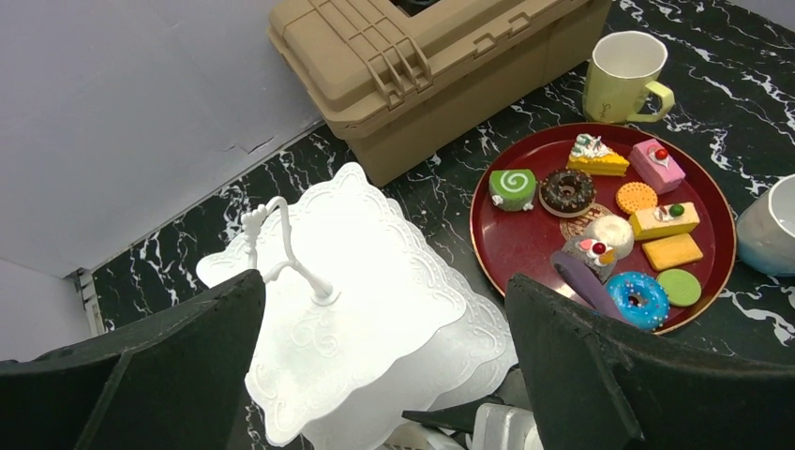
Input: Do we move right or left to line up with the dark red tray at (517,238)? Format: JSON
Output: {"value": "right"}
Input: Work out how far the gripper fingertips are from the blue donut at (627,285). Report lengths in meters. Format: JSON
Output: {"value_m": 0.407}
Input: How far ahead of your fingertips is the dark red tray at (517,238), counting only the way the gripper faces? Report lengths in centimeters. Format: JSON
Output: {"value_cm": 25.1}
